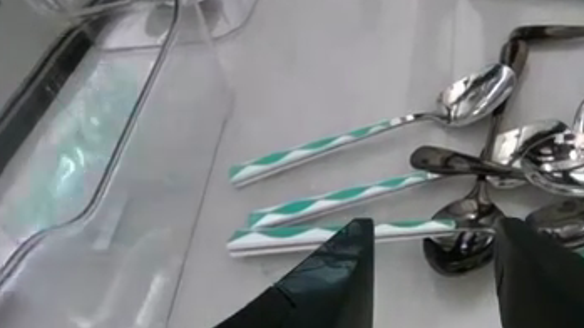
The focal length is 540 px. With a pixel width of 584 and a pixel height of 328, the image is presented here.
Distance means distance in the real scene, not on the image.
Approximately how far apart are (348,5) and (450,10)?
84 millimetres

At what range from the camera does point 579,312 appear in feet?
0.212

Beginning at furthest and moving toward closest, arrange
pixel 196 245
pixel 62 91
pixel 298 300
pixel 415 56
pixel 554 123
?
pixel 62 91
pixel 415 56
pixel 196 245
pixel 554 123
pixel 298 300

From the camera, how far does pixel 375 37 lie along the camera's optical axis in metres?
0.390

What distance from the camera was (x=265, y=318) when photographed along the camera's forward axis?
67mm

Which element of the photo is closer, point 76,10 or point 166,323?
point 166,323

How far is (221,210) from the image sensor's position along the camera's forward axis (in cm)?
32.9

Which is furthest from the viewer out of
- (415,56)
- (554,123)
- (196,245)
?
(415,56)

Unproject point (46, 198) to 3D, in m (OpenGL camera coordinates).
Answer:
(-0.158, -0.022, -0.386)

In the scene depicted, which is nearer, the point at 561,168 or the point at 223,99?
the point at 561,168

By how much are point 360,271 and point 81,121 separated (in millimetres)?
391

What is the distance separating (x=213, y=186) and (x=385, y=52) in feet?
0.488

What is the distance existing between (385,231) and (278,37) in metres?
0.219

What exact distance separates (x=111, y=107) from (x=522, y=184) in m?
0.307

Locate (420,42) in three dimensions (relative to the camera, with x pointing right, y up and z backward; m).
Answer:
(0.091, 0.085, -0.370)

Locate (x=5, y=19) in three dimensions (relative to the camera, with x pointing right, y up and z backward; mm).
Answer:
(-235, 122, -494)

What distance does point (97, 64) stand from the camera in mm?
482

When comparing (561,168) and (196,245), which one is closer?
(561,168)

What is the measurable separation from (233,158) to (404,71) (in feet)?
0.412

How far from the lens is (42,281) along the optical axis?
33.7 cm

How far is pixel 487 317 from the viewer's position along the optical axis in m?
0.232

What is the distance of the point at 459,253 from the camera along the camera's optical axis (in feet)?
0.788

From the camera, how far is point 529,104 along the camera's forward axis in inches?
11.88
